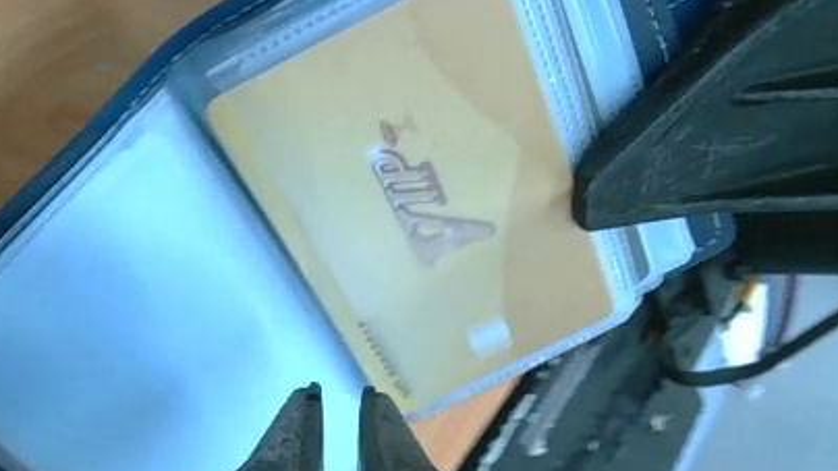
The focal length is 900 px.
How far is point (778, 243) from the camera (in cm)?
43.7
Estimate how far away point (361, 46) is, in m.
0.156
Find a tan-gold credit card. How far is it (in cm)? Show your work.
Pixel: (386, 137)
Opposite edges: (299, 266), (556, 131)
Size in the image = sqrt((556 - 299)**2 + (266 - 131)**2) = 290 px
Physical size ~ 5.6 cm
Depth = focal length * physical size / size in the image = 900 * 5.6 / 290 = 17.4 cm
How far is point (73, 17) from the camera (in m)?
0.197
